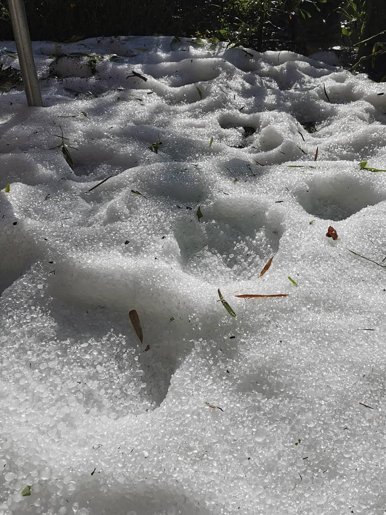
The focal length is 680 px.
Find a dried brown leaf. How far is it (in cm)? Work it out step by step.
Location: (136, 324)
Edge pixels: (131, 309), (142, 343)
Apparent size = √((142 − 131)² + (343 − 309)²) = 36 px
Actual size ≈ 4.4 cm
Distance from the camera = focal length × actual size ÷ apparent size = 680 × 4.4 ÷ 36 = 83.1 cm
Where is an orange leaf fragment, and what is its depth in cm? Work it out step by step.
Location: (261, 296)
Edge pixels: (234, 296), (288, 294)
Apparent size = √((288 − 234)² + (296 − 294)²) = 54 px
Actual size ≈ 6.8 cm
Distance from the camera = focal length × actual size ÷ apparent size = 680 × 6.8 ÷ 54 = 85.6 cm
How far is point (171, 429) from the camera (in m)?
0.74
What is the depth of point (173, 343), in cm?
83.4
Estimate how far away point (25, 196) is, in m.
0.99
